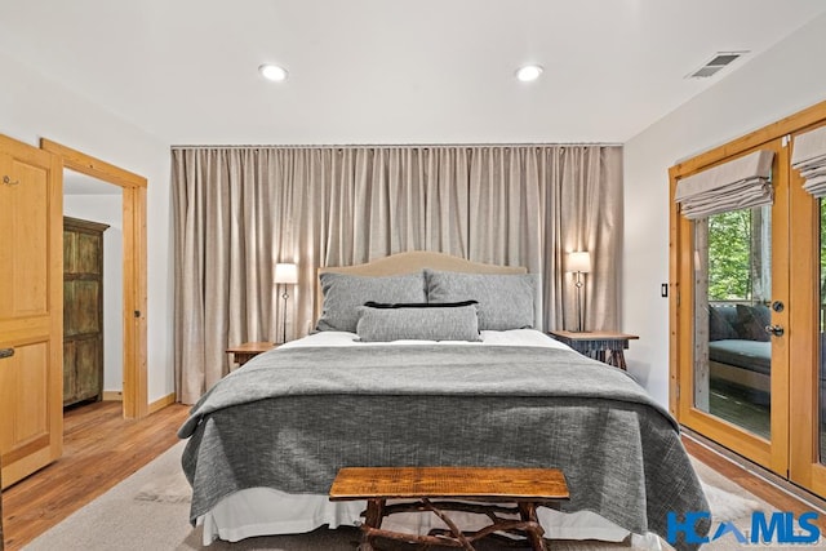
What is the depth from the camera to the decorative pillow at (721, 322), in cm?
310.2
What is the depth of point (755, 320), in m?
2.80
